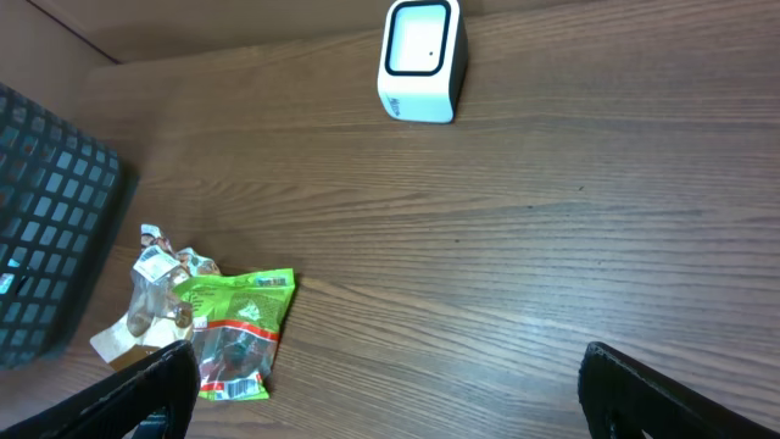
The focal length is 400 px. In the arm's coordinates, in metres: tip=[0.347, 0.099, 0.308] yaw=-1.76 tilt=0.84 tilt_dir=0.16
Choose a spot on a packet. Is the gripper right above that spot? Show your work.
Packet: pixel (239, 303)
Where the gripper would land: (506, 361)
Offset right in the image: about -0.298 m
Offset up in the image: about 0.063 m
Image right, in the arm's axes = (cos(yaw), sin(yaw)) = (cos(-1.76), sin(-1.76)) = (-0.188, -0.982)
Image up, in the arm's axes = (-sin(yaw), cos(yaw)) = (0.982, -0.188)
Move = offset right * image right + offset up * image up = -0.298 * (-0.188, -0.982) + 0.063 * (0.982, -0.188) = (0.118, 0.281) m
New position = tip + move = (0.347, 0.099) + (0.118, 0.281) = (0.465, 0.380) m
Distance to move = sqrt(0.118^2 + 0.281^2) = 0.305 m
Lined up (within 0.02 m)? 0.305 >= 0.02, so no
